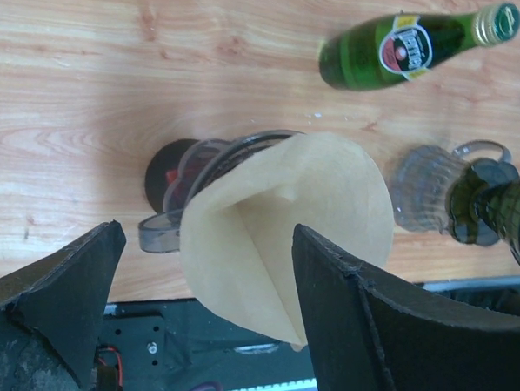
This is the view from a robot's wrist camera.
Which is closest to the gripper fingers — the green bottle near (396, 46) or the brown paper filter near (309, 182)? The brown paper filter
